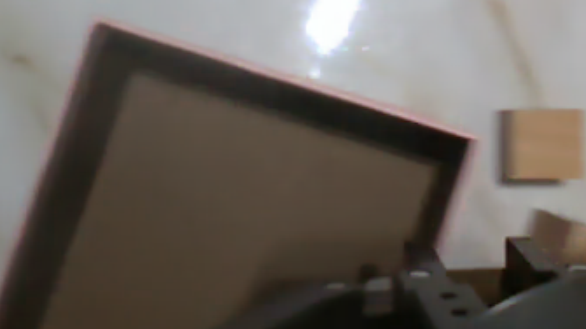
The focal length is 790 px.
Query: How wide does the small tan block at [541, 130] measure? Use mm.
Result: 32 mm
